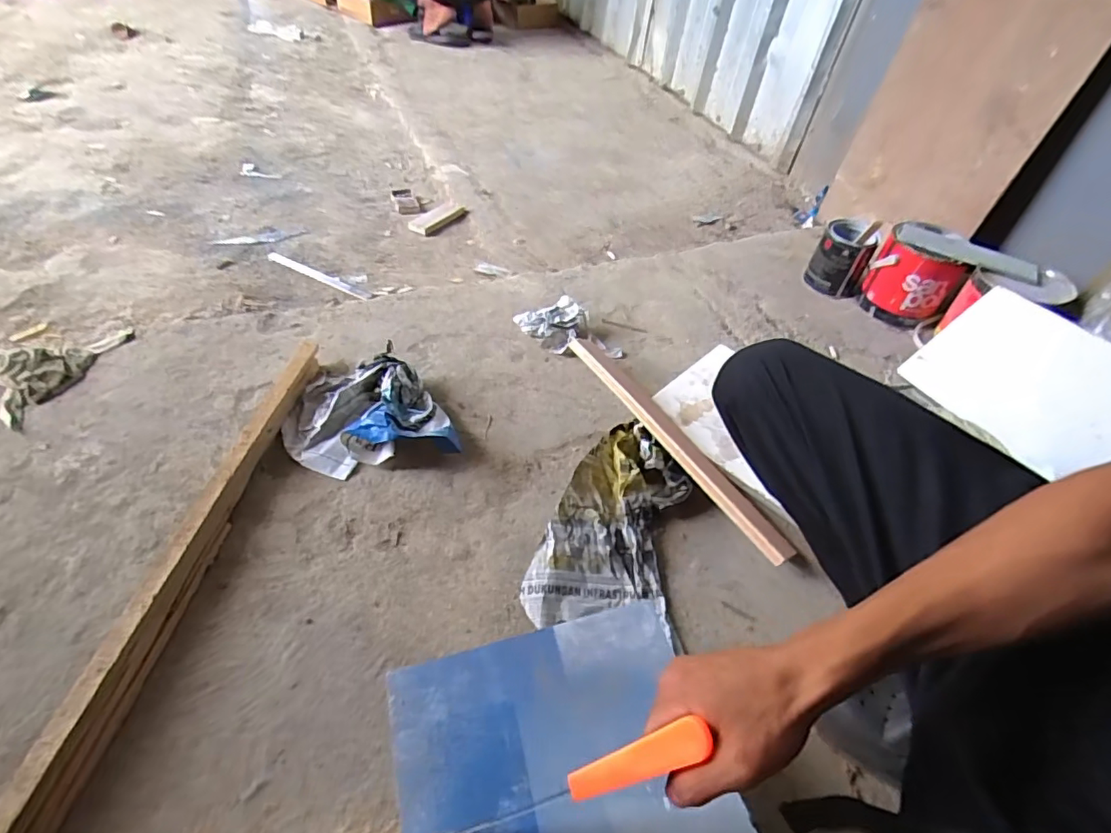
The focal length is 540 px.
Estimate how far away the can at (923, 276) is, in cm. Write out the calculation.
Edges: (944, 229), (881, 320)
Actual span ≈ 23.2 cm
Span in the image = √((944 − 881)² + (320 − 229)²) = 111 px
Distance from the camera = focal length × actual span ÷ span in the image = 540 × 23.2 ÷ 111 = 112.9 cm
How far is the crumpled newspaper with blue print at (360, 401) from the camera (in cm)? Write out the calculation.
Edges: (294, 461), (427, 391)
Actual span ≈ 22.2 cm
Span in the image = √((427 − 294)² + (461 − 391)²) = 150 px
Distance from the camera = focal length × actual span ÷ span in the image = 540 × 22.2 ÷ 150 = 79.9 cm
